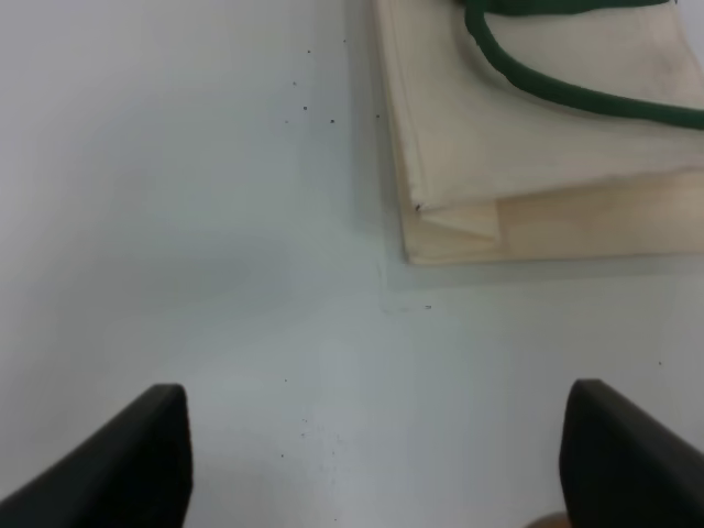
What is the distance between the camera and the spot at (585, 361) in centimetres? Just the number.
38

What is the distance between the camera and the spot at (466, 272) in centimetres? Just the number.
41

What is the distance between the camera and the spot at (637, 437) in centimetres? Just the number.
10

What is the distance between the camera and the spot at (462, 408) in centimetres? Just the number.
36

